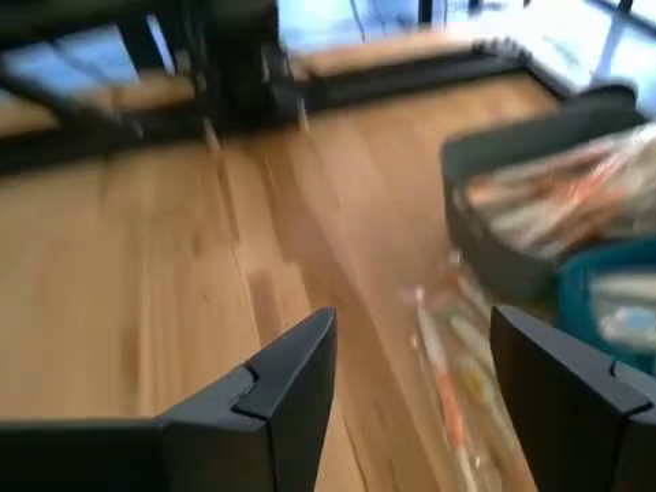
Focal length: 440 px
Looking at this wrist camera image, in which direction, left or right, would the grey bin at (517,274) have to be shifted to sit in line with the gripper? left
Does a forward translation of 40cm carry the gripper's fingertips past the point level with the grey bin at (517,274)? Yes.
